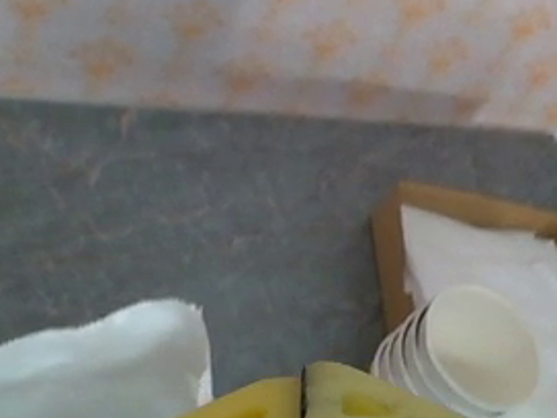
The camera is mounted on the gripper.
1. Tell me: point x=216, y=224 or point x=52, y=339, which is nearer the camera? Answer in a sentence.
Point x=52, y=339 is closer to the camera.
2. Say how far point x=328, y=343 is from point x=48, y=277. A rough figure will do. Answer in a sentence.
It's about 24 cm.
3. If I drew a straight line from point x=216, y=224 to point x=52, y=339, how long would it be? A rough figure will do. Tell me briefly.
Best guess: 40 cm.
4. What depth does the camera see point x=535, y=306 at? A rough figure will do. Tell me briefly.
Around 79 cm.
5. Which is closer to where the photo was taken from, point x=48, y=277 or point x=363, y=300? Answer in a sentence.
The nearer one is point x=48, y=277.
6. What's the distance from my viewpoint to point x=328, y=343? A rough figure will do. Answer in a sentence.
I'd say 71 cm.
